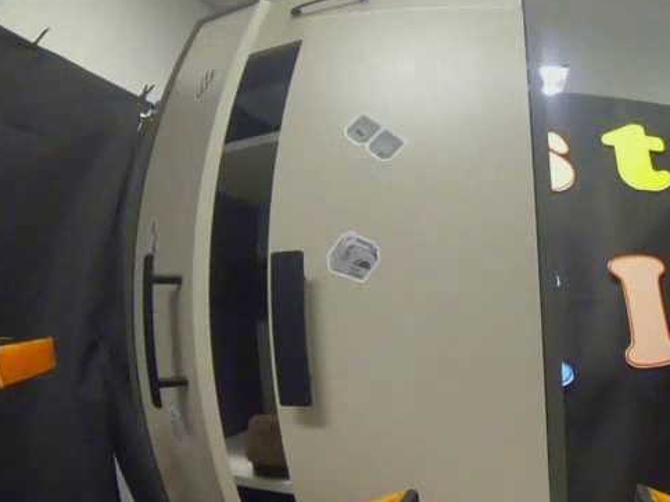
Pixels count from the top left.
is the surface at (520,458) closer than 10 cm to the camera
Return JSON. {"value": false}
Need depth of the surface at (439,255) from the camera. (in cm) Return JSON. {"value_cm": 38.7}
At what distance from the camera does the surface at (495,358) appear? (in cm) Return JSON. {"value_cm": 36.0}
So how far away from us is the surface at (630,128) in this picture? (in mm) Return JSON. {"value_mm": 1130}
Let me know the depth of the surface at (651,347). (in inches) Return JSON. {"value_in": 34.5}
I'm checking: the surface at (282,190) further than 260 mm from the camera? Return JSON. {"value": true}
